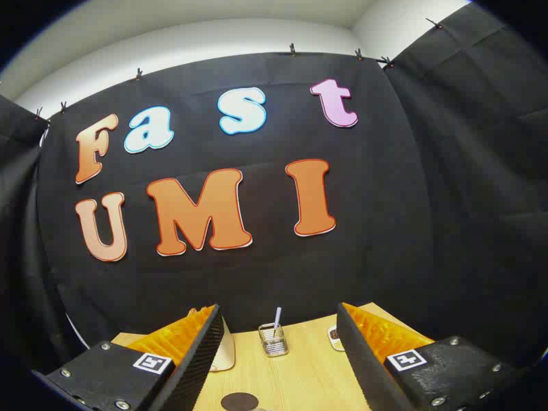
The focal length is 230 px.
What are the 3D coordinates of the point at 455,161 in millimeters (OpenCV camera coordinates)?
(729, -219, 677)

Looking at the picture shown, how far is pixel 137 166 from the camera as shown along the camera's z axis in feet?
2.325

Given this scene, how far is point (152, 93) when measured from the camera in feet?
2.469

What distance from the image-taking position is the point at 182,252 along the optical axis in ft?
2.247

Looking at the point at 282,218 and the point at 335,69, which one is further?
the point at 335,69

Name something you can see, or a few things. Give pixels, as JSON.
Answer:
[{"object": "dark round coaster", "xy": [239, 402]}, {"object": "wire mesh holder", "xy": [274, 341]}, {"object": "wooden table", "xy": [315, 385]}]

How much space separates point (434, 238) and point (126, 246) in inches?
48.68

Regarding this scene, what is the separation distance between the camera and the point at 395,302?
73.9 centimetres

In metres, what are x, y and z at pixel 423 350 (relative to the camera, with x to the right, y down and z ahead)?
(0.060, 0.066, 0.056)

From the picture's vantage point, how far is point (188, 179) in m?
0.702

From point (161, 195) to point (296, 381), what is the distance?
74.7 cm

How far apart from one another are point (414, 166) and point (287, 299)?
2.614 ft

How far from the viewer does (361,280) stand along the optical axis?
0.740m

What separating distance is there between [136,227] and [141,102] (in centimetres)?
60.5

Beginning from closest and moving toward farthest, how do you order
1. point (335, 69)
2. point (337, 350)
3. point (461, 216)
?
point (337, 350) → point (461, 216) → point (335, 69)

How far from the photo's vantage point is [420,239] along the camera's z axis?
0.772m

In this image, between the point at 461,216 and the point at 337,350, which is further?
the point at 461,216

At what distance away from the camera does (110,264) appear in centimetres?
68.4
